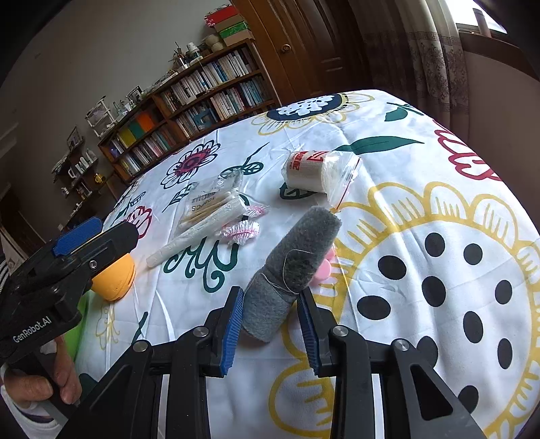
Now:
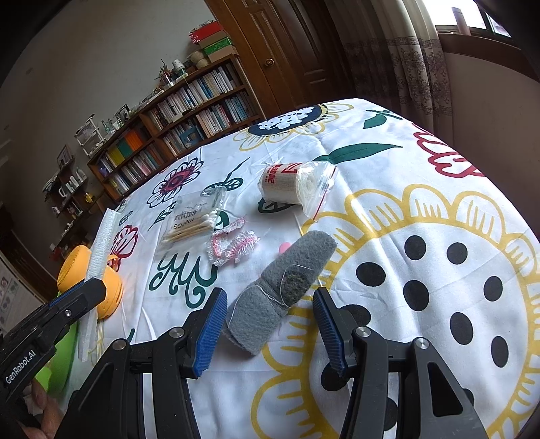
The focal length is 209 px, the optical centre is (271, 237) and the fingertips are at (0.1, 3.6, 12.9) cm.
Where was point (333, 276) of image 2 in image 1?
[356, 266]
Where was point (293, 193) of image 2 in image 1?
[318, 181]
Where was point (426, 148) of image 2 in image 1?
[446, 146]
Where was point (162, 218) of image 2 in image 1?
[177, 200]
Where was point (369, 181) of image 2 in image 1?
[391, 175]
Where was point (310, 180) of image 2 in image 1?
[335, 170]
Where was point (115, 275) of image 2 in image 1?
[127, 257]
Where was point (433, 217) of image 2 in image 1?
[452, 216]
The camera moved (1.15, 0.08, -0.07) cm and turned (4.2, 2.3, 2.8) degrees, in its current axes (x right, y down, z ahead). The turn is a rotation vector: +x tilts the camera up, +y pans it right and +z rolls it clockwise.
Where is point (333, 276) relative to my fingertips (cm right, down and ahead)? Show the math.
Match in image 1: (356, 266)
Lens distortion: too large to triangulate
Depth ≈ 13.1 cm
Right of the camera ≈ 4.1 cm
Down from the camera ≈ 2.5 cm
From the fingertips = (right, down, depth) − fingertips = (4.1, 2.5, 13.1) − (0.1, 3.6, 12.9) = (4.0, -1.1, 0.2) cm
Would the fingertips close on that exact spot? maybe
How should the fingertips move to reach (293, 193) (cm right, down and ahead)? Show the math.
Match in image 1: (318, 181)
Lens distortion: too large to triangulate
Depth ≈ 16.9 cm
Right of the camera = (x − centre x) × depth ÷ focal length = (293 − 271) × 16.9 ÷ 209 = 1.8 cm
Down from the camera = (y − centre y) × depth ÷ focal length = (193 − 237) × 16.9 ÷ 209 = -3.6 cm
From the fingertips = (right, down, depth) − fingertips = (1.8, -3.6, 16.9) − (0.1, 3.6, 12.9) = (1.7, -7.2, 4.0) cm
Would the fingertips close on that exact spot? no
